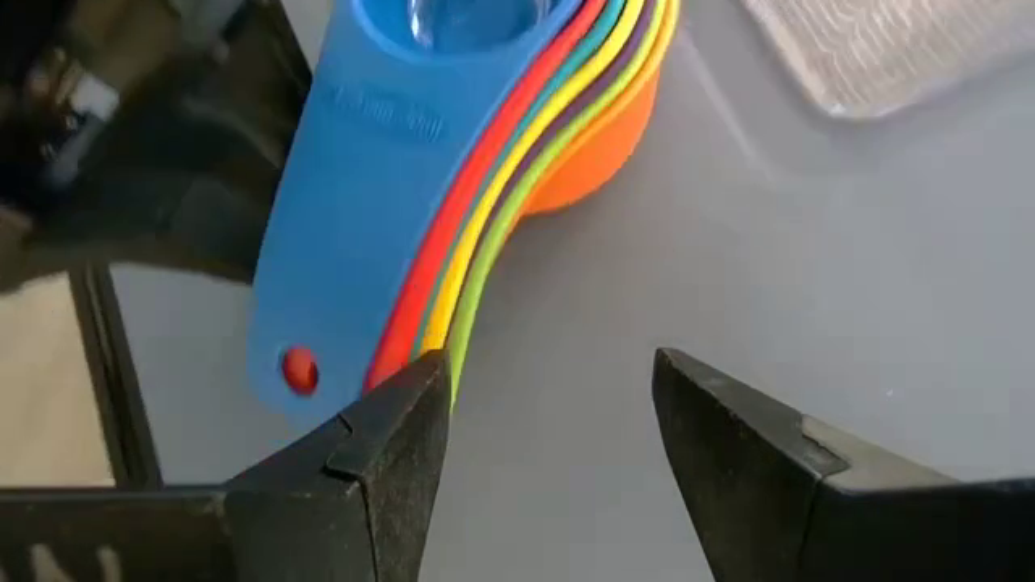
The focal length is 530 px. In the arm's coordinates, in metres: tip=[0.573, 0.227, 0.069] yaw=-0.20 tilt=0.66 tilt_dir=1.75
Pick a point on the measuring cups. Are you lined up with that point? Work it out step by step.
Measuring cups: pixel (487, 180)
Where the gripper would land if lowered vertically: (597, 394)
Offset right in the picture ≈ -0.010 m
Offset up in the picture ≈ 0.036 m
Picture right, in the arm's axes = (cos(yaw), sin(yaw)) = (cos(-0.20), sin(-0.20)) = (0.980, -0.199)
Picture up, in the arm's axes = (-sin(yaw), cos(yaw)) = (0.199, 0.980)
Move = offset right × picture right + offset up × picture up = -0.010 × (0.980, -0.199) + 0.036 × (0.199, 0.980) = (-0.003, 0.037) m
New position = tip + move = (0.573, 0.227) + (-0.003, 0.037) = (0.570, 0.264) m
Length of the move = √((-0.003)² + 0.037²) = 0.037 m
Lined up (within 0.02 m)? 0.037 ≥ 0.02, so no
